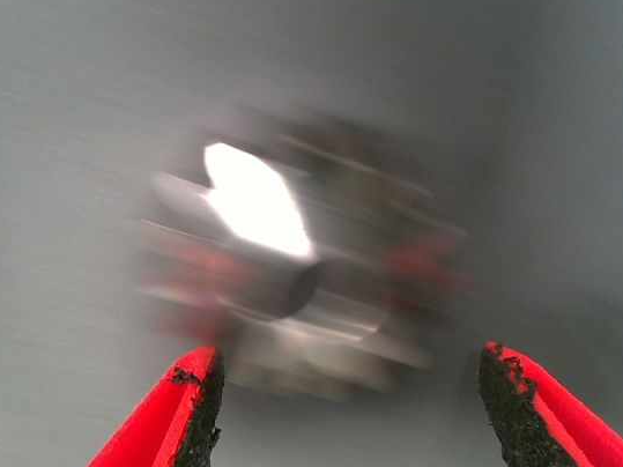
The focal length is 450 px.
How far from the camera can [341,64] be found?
3.04 inches

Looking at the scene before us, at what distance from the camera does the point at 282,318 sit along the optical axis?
91 mm

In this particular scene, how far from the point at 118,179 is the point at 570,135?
3.43 inches

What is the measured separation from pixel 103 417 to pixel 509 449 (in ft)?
0.303

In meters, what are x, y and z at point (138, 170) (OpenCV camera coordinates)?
(-0.032, -0.012, 0.083)

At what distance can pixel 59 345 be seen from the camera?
0.326ft

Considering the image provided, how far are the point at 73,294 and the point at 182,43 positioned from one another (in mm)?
57

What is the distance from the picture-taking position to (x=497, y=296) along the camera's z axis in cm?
10.1

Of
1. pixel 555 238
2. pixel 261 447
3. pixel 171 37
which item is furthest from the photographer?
pixel 261 447

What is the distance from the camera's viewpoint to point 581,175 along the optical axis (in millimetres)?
89

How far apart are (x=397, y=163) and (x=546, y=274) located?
4.5 cm

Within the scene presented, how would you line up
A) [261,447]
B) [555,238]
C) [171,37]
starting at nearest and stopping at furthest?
[171,37] < [555,238] < [261,447]

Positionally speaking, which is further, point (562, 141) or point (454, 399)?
point (454, 399)

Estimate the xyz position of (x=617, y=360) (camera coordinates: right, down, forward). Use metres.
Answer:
(0.079, 0.032, 0.112)

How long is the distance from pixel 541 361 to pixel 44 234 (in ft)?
0.386

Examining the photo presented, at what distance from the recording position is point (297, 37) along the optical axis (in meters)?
0.075

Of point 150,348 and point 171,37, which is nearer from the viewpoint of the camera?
point 171,37

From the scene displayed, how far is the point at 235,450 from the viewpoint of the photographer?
0.118 metres

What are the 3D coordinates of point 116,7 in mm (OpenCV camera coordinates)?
(-31, -36, 71)

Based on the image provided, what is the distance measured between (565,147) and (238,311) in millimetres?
74

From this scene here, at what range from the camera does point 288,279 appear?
0.283 feet

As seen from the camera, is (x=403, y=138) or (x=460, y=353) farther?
(x=460, y=353)

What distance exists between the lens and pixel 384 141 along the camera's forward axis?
0.083 meters
